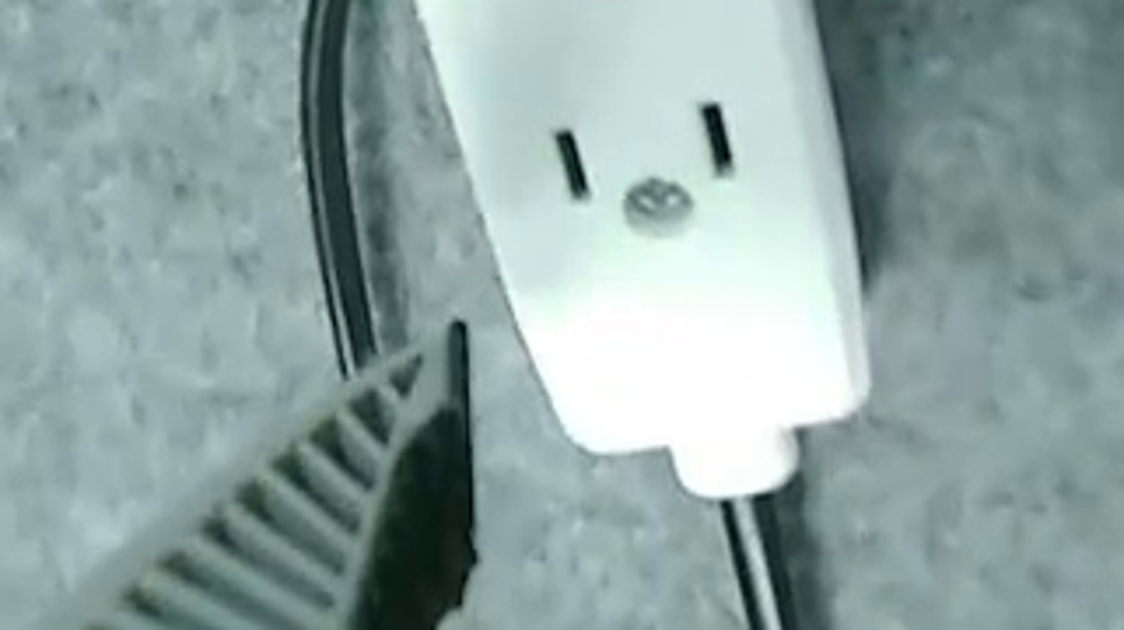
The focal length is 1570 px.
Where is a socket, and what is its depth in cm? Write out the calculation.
Pixel: (653, 152)
Opposite edges: (484, 222), (840, 143)
Size in the image = sqrt((840 - 484)**2 + (222 - 143)**2) = 365 px
Physical size ~ 3.0 cm
Distance = focal length * physical size / size in the image = 1570 * 3.0 / 365 = 12.9 cm
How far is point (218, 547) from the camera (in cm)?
9.8
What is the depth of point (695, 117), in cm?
12.4
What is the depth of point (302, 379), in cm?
16.0
